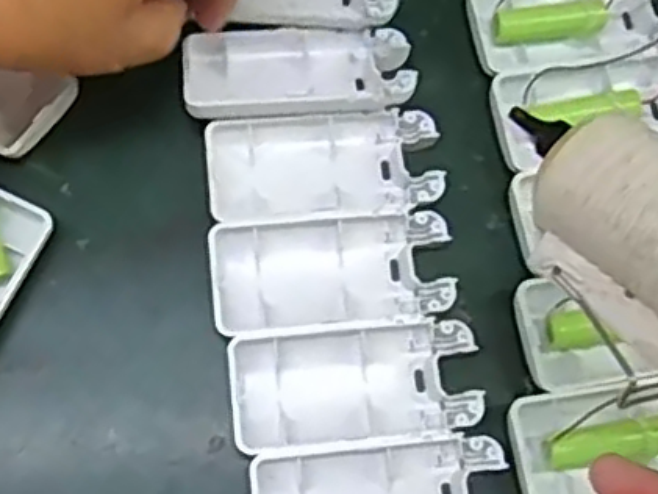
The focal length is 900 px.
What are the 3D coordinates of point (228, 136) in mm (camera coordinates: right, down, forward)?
(-42, -46, 374)

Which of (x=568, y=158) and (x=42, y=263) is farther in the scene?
(x=42, y=263)

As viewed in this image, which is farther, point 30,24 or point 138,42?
point 138,42

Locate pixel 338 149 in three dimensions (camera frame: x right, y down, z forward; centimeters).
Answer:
(0.4, -4.1, 37.9)

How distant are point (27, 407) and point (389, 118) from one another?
187 mm

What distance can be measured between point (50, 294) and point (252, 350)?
0.09 metres

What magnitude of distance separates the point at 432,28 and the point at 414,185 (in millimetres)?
78

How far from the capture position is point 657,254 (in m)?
0.22

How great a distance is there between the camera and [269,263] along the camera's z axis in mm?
361

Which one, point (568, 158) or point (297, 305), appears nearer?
point (568, 158)

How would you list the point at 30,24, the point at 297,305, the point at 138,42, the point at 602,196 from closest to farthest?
the point at 602,196
the point at 30,24
the point at 138,42
the point at 297,305

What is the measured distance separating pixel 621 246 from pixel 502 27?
0.19 m

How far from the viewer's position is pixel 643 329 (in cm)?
23.4

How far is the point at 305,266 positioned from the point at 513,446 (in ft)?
0.35

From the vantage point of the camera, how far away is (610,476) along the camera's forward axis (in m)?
0.25

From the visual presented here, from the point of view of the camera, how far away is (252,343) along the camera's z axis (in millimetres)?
347

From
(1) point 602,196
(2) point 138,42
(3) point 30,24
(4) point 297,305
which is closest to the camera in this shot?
(1) point 602,196

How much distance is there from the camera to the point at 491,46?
392mm

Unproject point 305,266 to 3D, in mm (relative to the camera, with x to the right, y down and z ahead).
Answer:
(-10, 8, 364)

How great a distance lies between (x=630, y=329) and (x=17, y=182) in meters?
0.25

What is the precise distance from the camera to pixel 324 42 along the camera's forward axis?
388mm

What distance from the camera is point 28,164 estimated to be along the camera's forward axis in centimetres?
36.9

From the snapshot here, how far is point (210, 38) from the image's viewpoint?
38.2 cm
